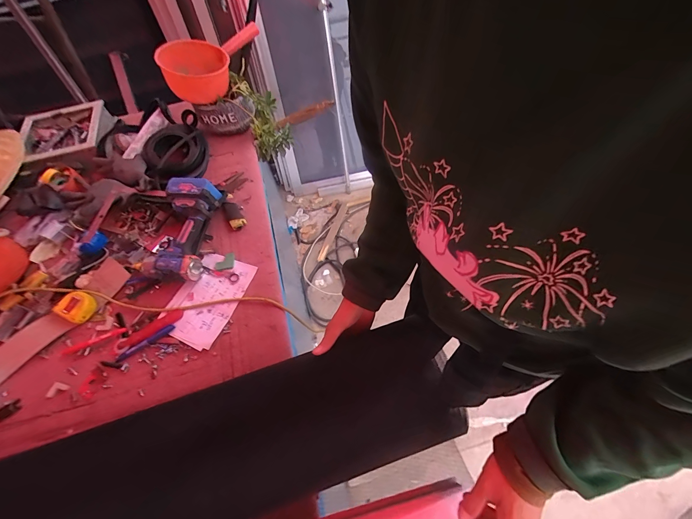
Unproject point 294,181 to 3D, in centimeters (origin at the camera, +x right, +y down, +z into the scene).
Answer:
(-29.8, -45.6, 178.7)

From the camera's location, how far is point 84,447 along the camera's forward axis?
1.421ft

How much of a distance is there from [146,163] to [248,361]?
641 millimetres

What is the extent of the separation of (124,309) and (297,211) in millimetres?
1090

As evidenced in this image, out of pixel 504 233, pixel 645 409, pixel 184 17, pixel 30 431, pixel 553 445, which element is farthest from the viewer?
pixel 184 17

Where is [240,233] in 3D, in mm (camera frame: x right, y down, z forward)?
(-275, -69, 804)

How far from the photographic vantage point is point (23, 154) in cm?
90.8

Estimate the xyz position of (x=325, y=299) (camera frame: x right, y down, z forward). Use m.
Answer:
(-0.097, 0.189, 1.456)

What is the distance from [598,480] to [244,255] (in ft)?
2.374

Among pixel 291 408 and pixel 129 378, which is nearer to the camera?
pixel 291 408

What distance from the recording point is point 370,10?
24.3 centimetres

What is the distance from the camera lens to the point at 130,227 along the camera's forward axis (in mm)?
834

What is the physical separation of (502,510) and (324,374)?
0.971 feet

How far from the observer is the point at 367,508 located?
0.490 meters

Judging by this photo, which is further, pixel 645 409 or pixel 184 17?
pixel 184 17

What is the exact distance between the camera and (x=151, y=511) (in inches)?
16.49

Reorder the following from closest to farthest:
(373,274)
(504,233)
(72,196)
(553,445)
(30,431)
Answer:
(504,233)
(553,445)
(373,274)
(30,431)
(72,196)

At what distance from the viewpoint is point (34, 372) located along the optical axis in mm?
648

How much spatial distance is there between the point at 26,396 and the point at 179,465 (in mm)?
449

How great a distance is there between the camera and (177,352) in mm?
655

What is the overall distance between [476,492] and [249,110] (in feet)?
3.364

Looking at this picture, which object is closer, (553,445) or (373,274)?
(553,445)

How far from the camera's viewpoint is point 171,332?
66.7 cm
